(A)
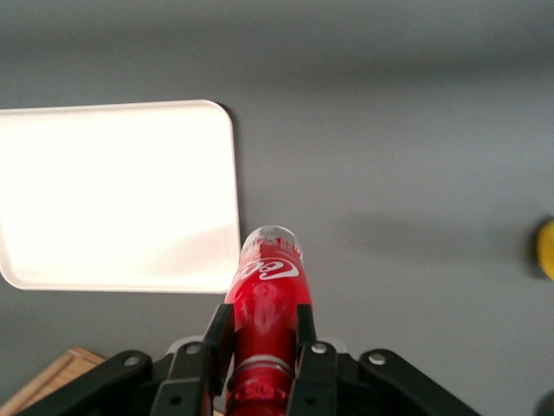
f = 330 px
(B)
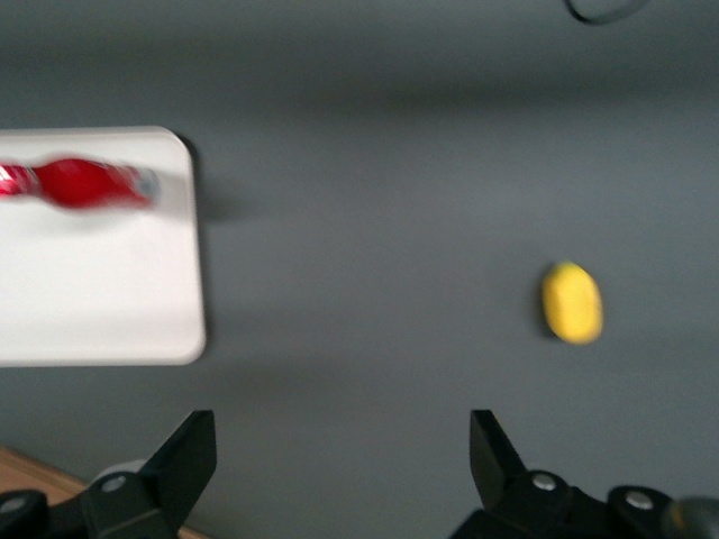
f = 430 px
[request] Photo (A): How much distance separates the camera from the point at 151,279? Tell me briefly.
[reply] Roughly 0.493 m.
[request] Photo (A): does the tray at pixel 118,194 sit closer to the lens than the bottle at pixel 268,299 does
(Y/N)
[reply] N.
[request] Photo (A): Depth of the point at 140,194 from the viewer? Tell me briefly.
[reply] The point at 140,194 sits about 0.465 m away.
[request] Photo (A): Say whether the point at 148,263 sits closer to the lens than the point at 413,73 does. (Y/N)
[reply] N.
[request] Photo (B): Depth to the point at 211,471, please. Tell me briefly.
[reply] Depth: 0.137 m.
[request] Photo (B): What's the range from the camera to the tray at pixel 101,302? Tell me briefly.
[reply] I'd estimate 0.513 m.
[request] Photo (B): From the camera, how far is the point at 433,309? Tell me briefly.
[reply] Close to 0.513 m.
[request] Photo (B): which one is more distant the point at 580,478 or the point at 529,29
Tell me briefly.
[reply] I'd go with the point at 580,478.
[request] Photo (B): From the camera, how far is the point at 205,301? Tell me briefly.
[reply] Around 0.513 m.
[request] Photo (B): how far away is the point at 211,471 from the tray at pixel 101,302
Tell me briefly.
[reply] Somewhere around 0.461 m.
